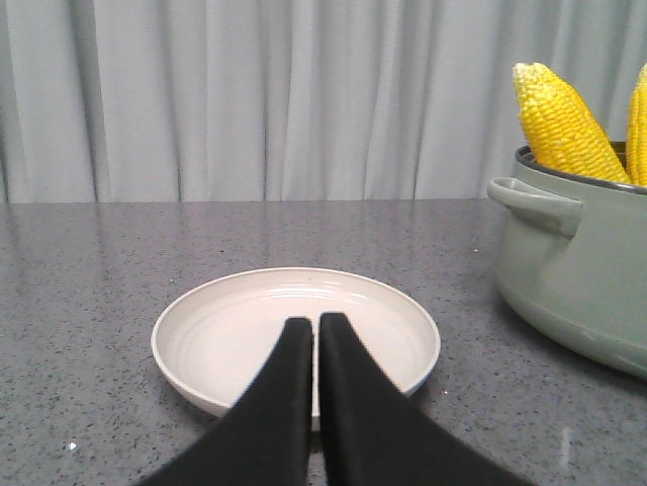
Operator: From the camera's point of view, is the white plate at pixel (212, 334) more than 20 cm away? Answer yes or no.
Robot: yes
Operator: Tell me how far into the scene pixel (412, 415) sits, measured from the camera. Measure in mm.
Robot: 76 mm
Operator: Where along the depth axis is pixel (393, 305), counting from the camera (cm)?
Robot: 40.4 cm
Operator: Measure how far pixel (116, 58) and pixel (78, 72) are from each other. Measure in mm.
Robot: 59 mm
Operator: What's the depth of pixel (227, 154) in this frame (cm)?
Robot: 75.6 cm
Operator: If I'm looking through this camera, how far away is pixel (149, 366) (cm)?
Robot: 35.5 cm
